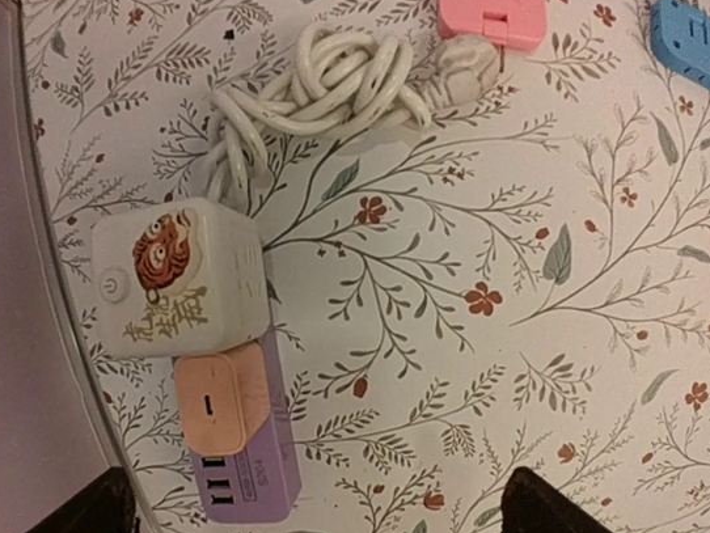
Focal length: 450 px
Question: The direction from the white cube socket to the purple power strip in the image: down or up?
Answer: Down.

Question: Going by the image alone, is the purple power strip on the right or the left of the pink socket cube seen at (494, 1)?
Answer: Left.

Question: Compared to the white cube socket, does the pink socket cube seen at (494, 1) lie to the left or the right in this wrist-camera image?
Answer: Right.

